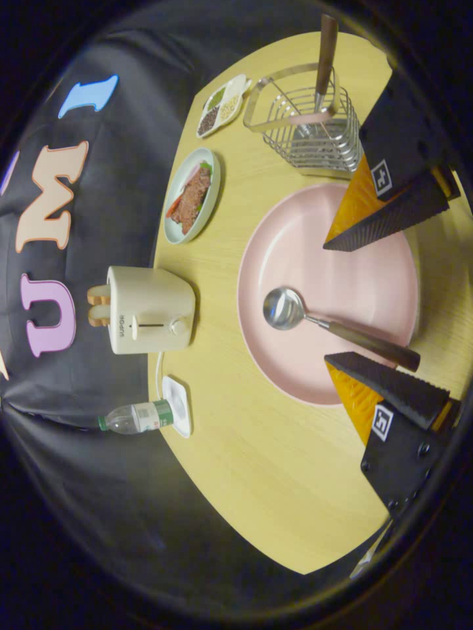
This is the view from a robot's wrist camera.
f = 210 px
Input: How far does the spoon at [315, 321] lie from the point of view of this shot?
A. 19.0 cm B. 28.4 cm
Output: A. 19.0 cm
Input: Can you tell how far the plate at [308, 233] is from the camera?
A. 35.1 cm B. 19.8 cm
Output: B. 19.8 cm
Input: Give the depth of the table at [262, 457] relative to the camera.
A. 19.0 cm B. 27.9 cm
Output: B. 27.9 cm
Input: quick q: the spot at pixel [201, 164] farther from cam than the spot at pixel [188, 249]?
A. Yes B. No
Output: B. No
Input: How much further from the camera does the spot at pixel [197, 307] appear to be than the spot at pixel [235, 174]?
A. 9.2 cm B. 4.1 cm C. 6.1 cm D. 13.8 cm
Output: A. 9.2 cm
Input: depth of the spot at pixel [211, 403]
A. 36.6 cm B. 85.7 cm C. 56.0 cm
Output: A. 36.6 cm
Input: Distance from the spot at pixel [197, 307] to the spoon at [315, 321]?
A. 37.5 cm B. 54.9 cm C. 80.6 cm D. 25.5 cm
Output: D. 25.5 cm
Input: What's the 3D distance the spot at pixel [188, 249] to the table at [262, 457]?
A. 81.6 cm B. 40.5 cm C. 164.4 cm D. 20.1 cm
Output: B. 40.5 cm
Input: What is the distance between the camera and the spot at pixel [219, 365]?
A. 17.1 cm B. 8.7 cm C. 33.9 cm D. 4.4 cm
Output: C. 33.9 cm
